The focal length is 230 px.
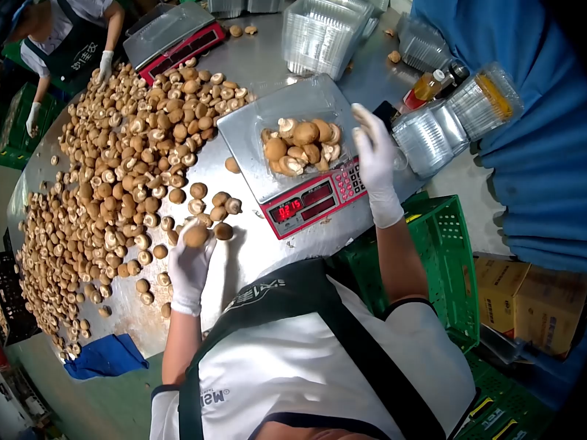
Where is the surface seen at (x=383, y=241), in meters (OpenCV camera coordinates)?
(0.158, 0.036, 0.370)

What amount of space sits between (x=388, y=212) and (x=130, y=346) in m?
0.82

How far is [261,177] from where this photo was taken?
45.2cm

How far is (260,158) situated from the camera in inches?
17.73

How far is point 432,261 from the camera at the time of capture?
0.74 m

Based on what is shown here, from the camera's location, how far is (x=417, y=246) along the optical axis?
0.76m

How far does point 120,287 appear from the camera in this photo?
0.52m

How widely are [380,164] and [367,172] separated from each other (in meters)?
0.03

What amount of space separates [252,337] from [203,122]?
0.51 meters

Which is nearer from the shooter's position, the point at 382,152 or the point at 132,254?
the point at 382,152

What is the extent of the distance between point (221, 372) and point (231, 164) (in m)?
0.46

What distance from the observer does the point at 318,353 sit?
0.20 meters

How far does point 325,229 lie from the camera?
56.2 cm

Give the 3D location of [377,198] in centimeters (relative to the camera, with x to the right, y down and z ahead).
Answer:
(13.5, -3.3, 34.1)

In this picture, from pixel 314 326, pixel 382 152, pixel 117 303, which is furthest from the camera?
pixel 117 303

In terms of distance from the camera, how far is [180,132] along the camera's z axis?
505mm

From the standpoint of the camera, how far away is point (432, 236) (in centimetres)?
72.9

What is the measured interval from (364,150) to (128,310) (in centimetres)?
76.0

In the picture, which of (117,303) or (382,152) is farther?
(117,303)

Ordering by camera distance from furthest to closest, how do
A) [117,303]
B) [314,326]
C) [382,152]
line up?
[117,303]
[382,152]
[314,326]

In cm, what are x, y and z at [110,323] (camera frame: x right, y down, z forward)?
(-60.0, 35.1, 50.4)

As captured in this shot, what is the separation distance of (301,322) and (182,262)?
0.784 feet
